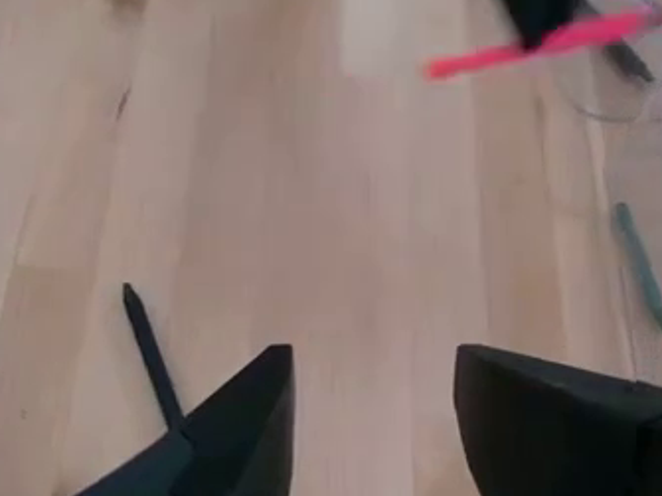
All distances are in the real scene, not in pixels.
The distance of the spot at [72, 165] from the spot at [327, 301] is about 7.2 inches.
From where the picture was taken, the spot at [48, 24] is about 17.9 inches away.
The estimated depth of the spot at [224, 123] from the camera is 17.0 inches.
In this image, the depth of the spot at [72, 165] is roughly 16.0 inches.
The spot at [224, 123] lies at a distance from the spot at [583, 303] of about 10.2 inches.
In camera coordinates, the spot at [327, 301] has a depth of 15.1 inches.
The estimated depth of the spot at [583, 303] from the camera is 15.7 inches.
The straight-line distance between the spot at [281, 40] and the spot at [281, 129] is 3.1 inches.
